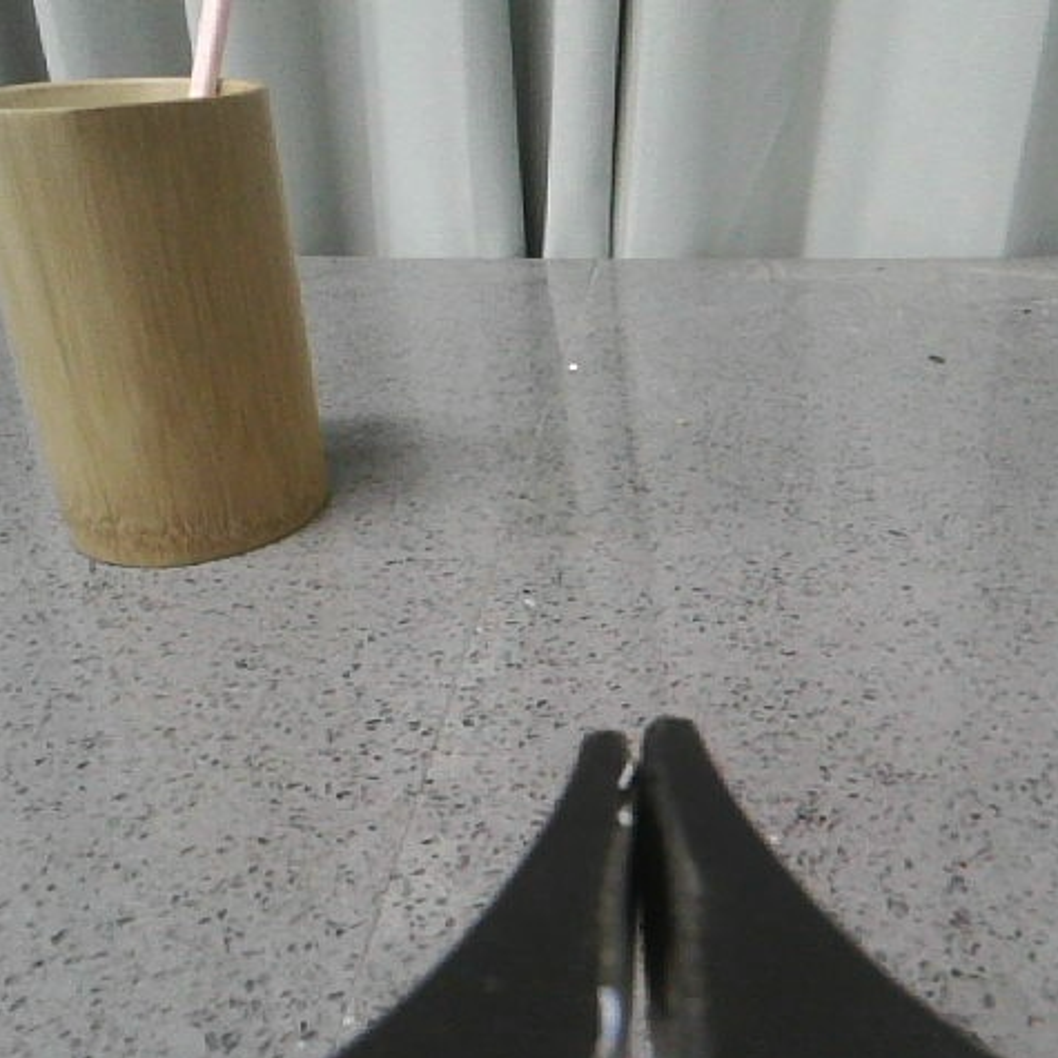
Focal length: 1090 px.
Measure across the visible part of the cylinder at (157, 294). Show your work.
Actual size ≈ 14.9 cm
Edge pixels: (100, 79), (227, 557)
Size in pixels = √((227 − 100)² + (557 − 79)²) = 495 px
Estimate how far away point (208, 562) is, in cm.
32.6
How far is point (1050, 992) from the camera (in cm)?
18.9
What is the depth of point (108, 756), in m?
0.25
